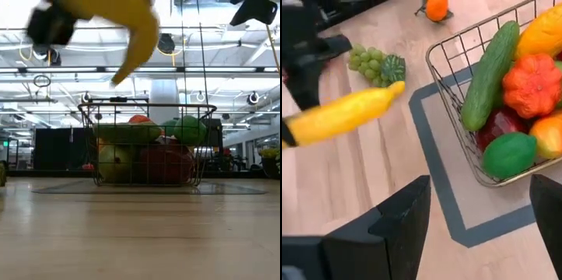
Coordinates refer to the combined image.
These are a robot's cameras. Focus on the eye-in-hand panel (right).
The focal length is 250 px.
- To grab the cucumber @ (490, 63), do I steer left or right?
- right
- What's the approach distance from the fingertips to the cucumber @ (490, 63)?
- 25.1cm
